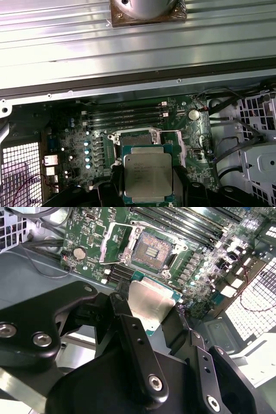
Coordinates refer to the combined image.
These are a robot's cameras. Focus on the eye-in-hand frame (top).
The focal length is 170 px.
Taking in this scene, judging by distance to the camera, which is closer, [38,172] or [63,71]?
[38,172]

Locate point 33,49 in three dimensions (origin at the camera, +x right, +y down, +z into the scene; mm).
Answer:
(-221, -119, 357)

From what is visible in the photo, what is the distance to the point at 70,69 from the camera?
353 millimetres

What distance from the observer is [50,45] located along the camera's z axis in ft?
1.17

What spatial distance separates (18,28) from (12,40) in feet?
0.09

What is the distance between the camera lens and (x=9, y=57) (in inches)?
13.94

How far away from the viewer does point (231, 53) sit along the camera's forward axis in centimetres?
34.5

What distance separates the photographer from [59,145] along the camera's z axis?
321mm

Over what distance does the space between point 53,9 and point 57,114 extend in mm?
228

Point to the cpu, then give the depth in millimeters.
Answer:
(147, 173), 150 millimeters

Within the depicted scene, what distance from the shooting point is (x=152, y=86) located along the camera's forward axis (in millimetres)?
179

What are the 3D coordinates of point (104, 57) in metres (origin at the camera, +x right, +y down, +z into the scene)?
(-0.071, -0.100, 0.355)

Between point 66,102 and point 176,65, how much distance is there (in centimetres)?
22.0

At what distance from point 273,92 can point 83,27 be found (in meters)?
0.37

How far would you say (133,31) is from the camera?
0.36m

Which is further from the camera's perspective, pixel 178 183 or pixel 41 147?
pixel 41 147

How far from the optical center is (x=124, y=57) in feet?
1.16

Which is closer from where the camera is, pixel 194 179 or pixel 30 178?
pixel 30 178
